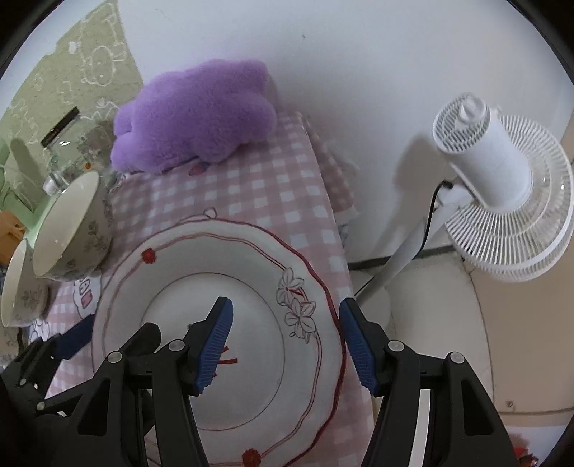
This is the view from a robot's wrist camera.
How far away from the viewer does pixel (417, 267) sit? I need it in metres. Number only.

0.884

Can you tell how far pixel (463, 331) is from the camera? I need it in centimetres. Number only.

70.6

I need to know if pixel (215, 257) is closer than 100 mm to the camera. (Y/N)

N

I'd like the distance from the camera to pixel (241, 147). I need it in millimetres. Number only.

239

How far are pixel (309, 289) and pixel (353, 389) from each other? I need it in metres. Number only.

0.075

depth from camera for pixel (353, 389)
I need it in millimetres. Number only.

115

